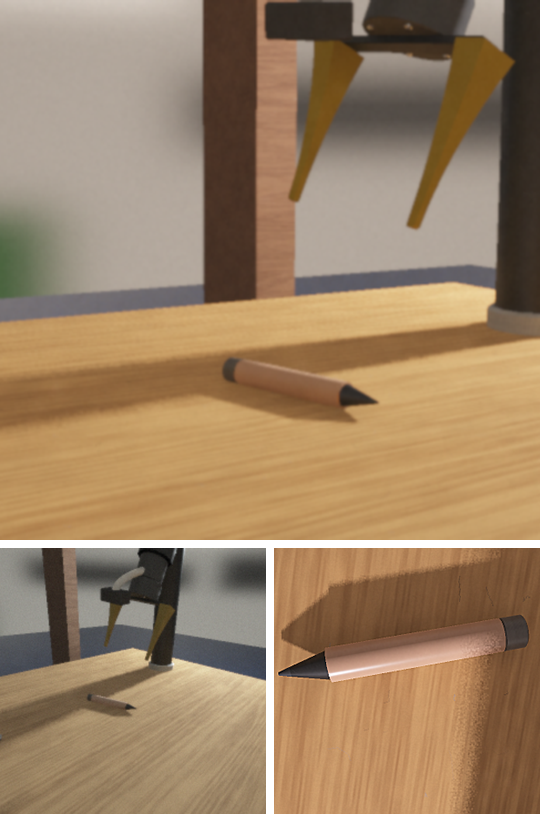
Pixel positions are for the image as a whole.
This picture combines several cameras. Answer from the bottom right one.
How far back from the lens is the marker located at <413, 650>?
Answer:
The camera is 212 millimetres from the marker located at <413, 650>.
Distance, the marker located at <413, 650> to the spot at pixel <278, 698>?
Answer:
It's about 77 millimetres.
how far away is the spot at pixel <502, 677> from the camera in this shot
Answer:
That's 235 millimetres.
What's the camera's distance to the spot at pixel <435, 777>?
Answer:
Depth: 238 millimetres.
